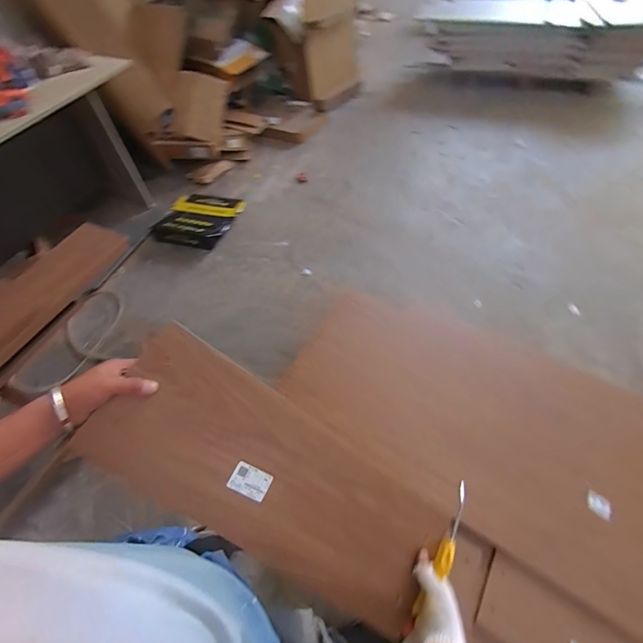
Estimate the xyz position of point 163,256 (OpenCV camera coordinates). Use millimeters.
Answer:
(-928, -382, 1959)

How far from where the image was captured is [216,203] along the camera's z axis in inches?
86.88

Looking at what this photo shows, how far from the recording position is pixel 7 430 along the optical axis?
400 mm

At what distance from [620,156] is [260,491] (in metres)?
2.782

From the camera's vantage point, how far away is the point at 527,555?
106.3cm

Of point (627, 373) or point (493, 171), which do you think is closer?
point (627, 373)

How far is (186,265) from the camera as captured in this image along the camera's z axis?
76.56 inches

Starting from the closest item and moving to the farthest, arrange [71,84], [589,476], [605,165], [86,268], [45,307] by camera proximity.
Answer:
[45,307]
[86,268]
[589,476]
[71,84]
[605,165]

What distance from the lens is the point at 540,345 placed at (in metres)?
1.533

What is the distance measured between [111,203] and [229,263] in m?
0.794

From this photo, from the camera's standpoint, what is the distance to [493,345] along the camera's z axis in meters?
1.602

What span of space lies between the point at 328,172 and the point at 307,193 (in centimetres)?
27.2

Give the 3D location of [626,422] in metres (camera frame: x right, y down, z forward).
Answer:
(1.054, 0.351, 1.206)

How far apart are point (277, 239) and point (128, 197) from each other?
0.944 m

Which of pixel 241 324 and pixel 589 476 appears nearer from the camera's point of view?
pixel 589 476

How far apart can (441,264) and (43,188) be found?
2093mm

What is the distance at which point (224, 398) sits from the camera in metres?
0.512

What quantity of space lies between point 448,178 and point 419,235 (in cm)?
57.0

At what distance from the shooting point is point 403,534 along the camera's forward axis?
570 mm

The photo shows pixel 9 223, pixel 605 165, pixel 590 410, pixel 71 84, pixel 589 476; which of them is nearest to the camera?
pixel 589 476

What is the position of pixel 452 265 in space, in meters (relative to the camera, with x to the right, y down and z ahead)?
(0.701, -0.299, 1.852)

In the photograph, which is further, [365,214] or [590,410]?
[365,214]

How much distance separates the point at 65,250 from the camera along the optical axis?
1.084m
